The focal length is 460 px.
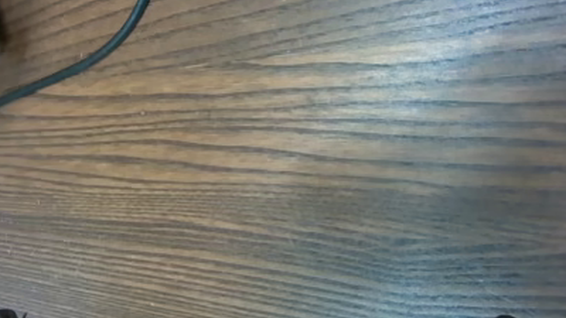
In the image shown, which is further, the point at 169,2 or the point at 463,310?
the point at 169,2

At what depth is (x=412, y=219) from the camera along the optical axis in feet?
0.572

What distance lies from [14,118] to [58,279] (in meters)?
0.096

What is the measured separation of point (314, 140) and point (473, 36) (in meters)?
0.067

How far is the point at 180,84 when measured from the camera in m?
0.206

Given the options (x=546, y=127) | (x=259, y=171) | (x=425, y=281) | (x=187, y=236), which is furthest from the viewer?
(x=187, y=236)

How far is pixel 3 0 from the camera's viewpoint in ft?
0.796

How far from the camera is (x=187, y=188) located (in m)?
0.214

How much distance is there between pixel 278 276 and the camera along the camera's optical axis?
0.202 m

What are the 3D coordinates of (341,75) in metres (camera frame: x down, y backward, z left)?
(-0.032, -0.176, -0.022)

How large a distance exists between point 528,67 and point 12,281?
30.0 cm

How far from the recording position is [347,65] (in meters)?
0.175

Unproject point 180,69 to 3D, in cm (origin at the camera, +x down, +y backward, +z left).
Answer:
(-4.0, -20.5, 4.6)

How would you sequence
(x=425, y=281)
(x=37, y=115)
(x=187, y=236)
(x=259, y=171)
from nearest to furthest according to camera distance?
1. (x=425, y=281)
2. (x=259, y=171)
3. (x=187, y=236)
4. (x=37, y=115)

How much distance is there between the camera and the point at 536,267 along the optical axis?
6.30 inches

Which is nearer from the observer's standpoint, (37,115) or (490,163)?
(490,163)

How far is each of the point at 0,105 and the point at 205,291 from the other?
16.2cm

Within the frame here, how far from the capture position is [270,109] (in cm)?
19.0

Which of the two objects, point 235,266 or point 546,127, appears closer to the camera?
point 546,127

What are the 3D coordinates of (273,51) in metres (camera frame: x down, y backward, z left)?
(-0.043, -0.186, 0.004)

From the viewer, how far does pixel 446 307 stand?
174 millimetres

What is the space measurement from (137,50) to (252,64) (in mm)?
60
